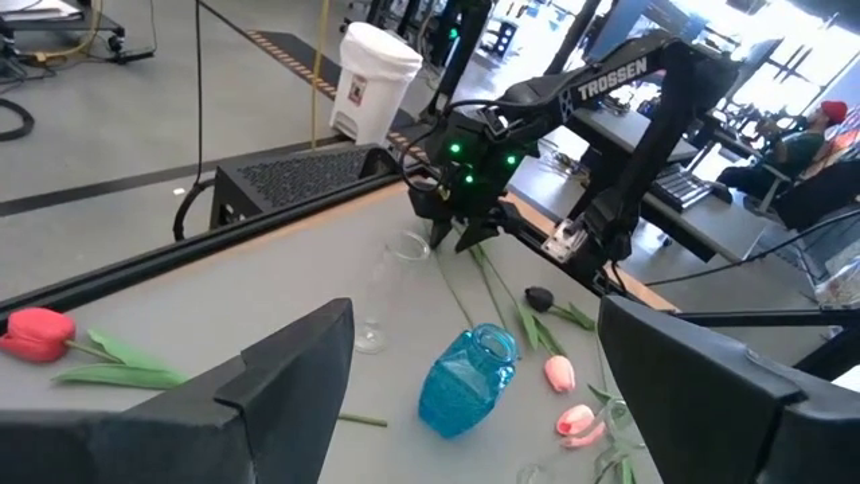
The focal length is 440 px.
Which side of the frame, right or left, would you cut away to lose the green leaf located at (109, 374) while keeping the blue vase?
left

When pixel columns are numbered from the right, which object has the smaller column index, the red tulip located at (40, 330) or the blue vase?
the blue vase

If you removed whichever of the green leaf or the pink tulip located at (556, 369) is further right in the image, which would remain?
the green leaf

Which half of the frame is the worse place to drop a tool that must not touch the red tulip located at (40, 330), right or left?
left

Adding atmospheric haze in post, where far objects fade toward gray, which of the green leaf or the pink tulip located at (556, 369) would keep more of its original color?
the green leaf

